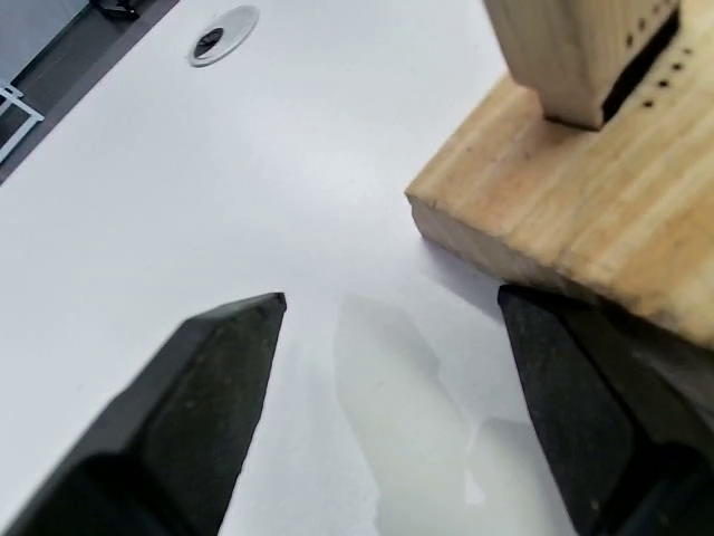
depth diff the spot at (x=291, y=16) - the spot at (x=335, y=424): 12.9 centimeters
